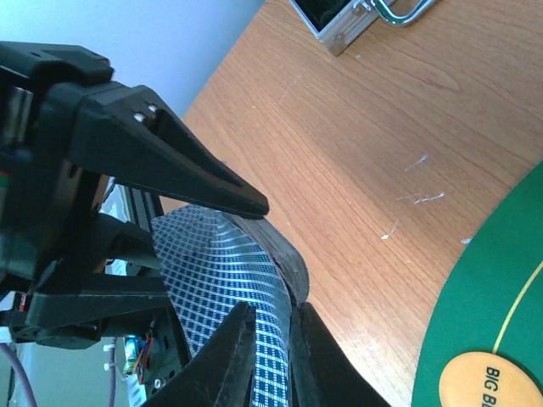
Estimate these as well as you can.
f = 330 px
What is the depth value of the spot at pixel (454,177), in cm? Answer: About 22 centimeters
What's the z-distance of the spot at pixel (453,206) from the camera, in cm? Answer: About 22 centimeters
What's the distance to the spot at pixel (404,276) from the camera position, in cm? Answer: About 23 centimeters
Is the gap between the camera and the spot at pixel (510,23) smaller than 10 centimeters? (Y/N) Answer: N
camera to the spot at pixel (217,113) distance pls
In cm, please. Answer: About 45 centimeters
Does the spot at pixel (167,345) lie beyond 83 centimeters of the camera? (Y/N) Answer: N
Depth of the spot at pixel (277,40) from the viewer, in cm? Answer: About 41 centimeters
